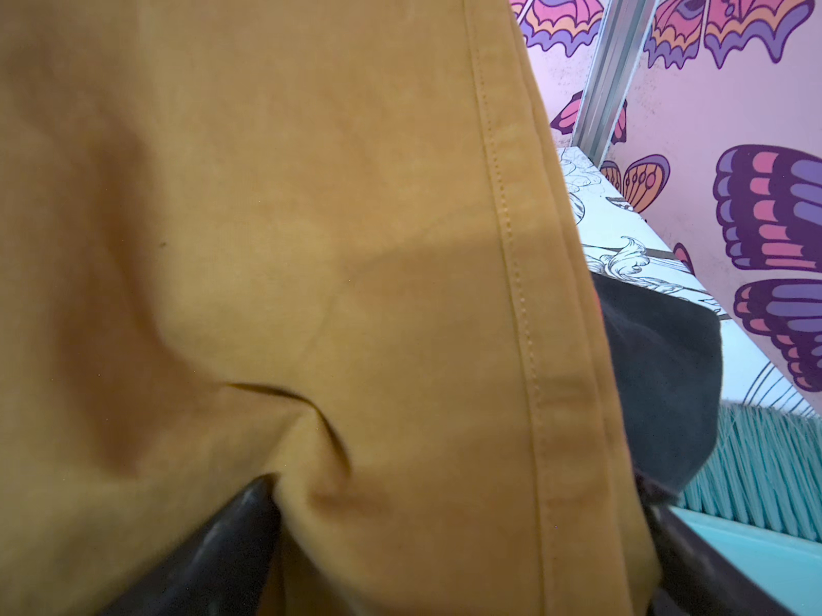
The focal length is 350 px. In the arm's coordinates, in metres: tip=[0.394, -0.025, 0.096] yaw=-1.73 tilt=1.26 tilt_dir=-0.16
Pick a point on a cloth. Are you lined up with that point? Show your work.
Cloth: pixel (271, 274)
Going straight down, the gripper lands at: (442, 569)
Error right in the image ~ -0.043 m
Error up in the image ~ 0.035 m
Image right, in the arm's axes = (cos(yaw), sin(yaw)) = (cos(-1.73), sin(-1.73)) = (-0.159, -0.987)
Image up, in the arm's axes = (-sin(yaw), cos(yaw)) = (0.987, -0.159)
Move = error right * image right + error up * image up = -0.043 * (-0.159, -0.987) + 0.035 * (0.987, -0.159) = (0.041, 0.037) m
Goal = tip + move = (0.394, -0.025) + (0.041, 0.037) = (0.435, 0.012) m
Length of the move = sqrt(0.041**2 + 0.037**2) = 0.055 m
Lined up (within 0.02 m)? 0.055 >= 0.02, so no
